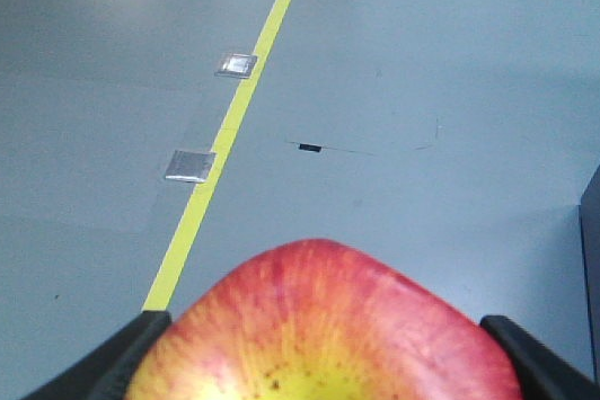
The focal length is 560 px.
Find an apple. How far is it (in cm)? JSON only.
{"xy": [319, 379], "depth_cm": 9.4}
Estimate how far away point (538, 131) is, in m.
1.61
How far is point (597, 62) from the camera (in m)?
1.78
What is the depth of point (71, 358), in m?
1.20
